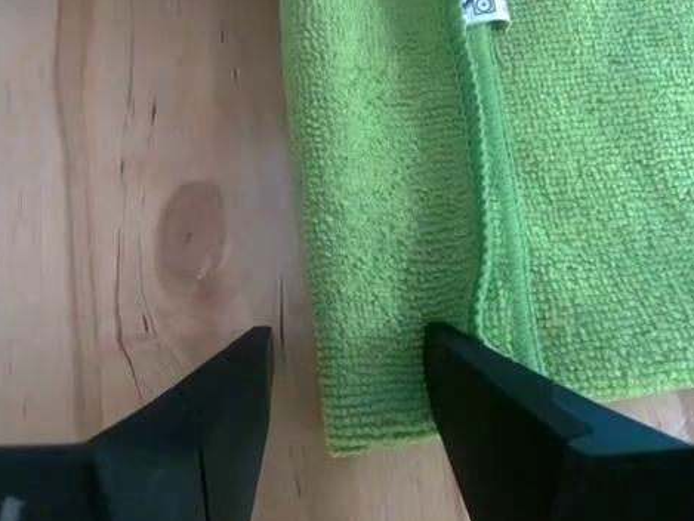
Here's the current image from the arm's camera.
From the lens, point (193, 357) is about 101 mm away.
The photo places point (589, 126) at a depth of 111 mm.
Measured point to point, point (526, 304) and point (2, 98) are 126 mm apart.
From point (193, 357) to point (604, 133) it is 103 mm.
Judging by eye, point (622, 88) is 113 mm from the camera.
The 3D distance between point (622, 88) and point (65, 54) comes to 129 mm.
